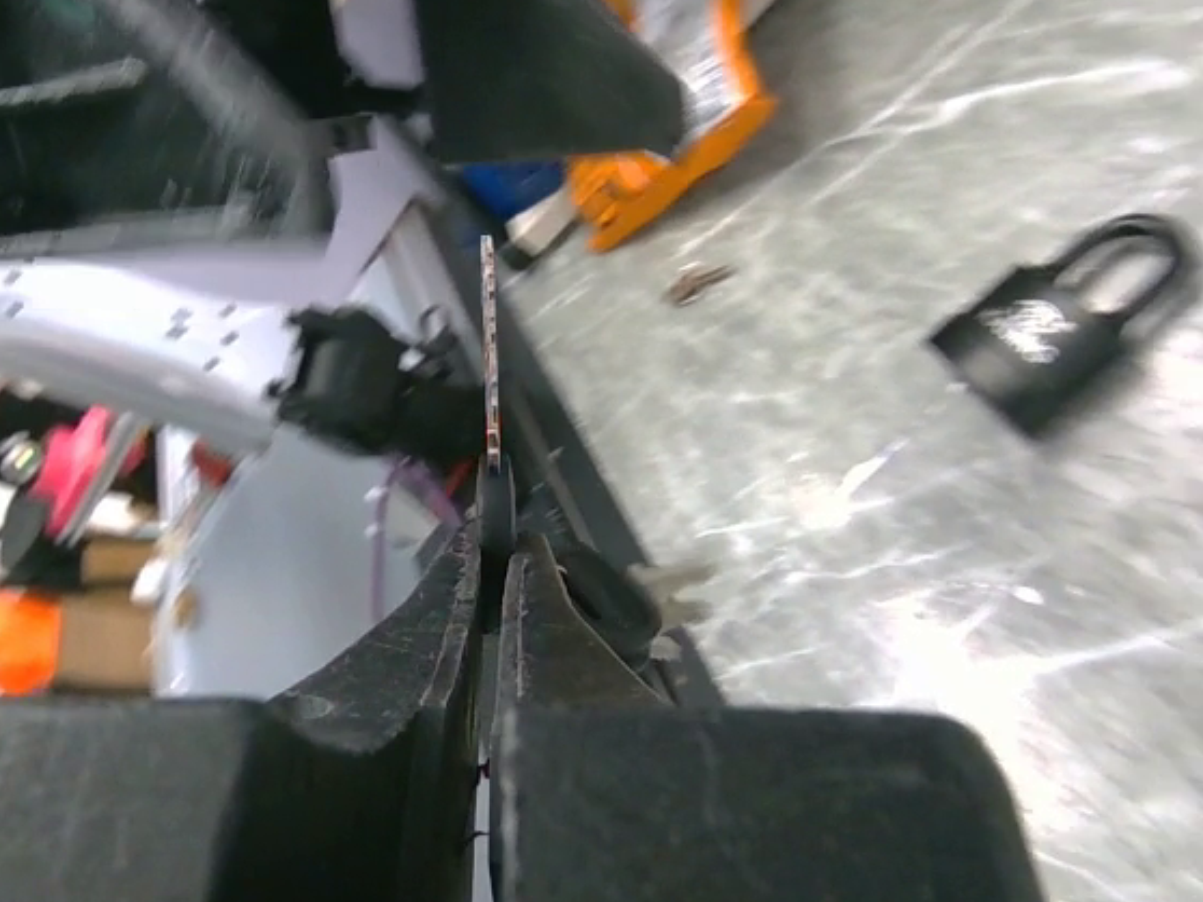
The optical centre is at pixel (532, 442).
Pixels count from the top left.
What is the position of the black padlock expressed in the camera frame? Axes: x right, y down, z forward. Answer in m.
Answer: (0.188, -0.035, 0.317)
